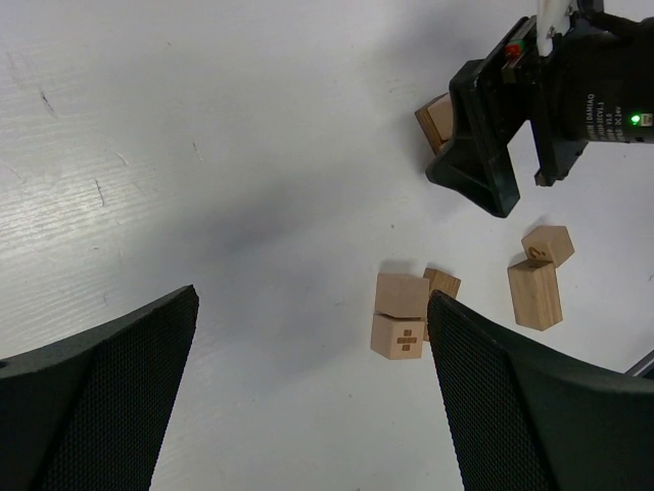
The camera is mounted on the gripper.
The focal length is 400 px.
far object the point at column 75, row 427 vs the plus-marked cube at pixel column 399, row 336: the plus-marked cube at pixel column 399, row 336
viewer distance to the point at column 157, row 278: 0.262 metres
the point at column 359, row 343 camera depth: 0.326 metres
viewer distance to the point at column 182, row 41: 0.259 metres
